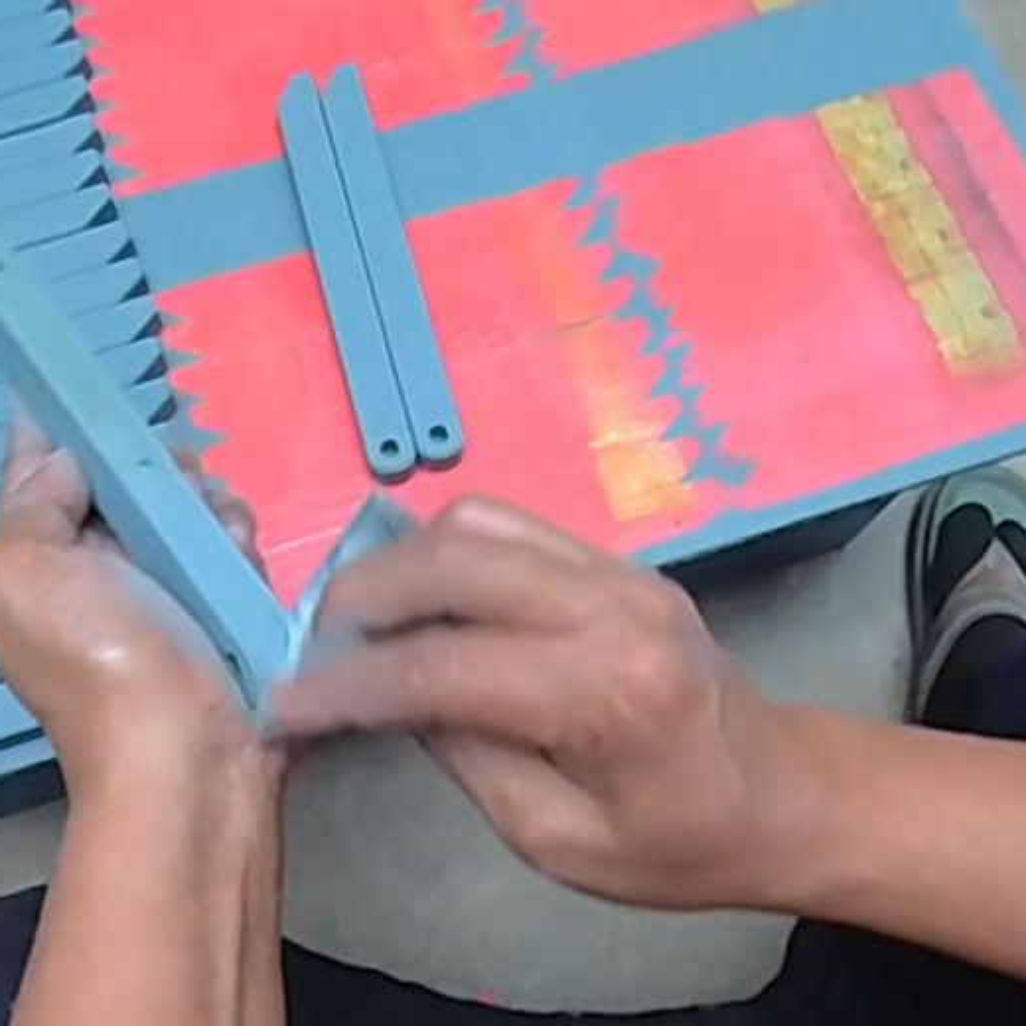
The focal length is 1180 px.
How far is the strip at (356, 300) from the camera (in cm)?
50.8
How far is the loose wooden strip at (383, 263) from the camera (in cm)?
51.1
